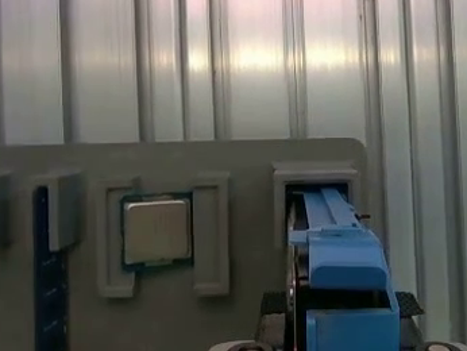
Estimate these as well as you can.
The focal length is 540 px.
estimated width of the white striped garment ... No white striped garment in this image.
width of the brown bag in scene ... Not in frame.
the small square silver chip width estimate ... 1.3 in.
